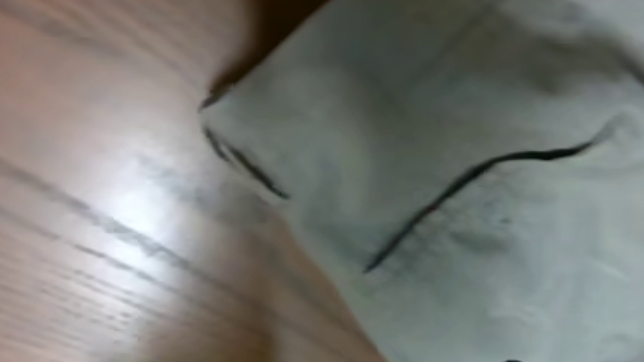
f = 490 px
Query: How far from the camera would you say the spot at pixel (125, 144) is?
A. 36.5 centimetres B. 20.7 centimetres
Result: B
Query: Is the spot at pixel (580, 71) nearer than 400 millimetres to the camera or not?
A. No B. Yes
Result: B
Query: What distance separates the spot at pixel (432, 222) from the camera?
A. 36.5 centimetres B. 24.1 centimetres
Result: B
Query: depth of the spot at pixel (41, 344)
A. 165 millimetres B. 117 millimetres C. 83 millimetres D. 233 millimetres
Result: D
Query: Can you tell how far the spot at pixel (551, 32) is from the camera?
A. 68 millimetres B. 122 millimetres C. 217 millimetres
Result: C
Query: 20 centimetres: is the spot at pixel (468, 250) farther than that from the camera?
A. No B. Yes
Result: B
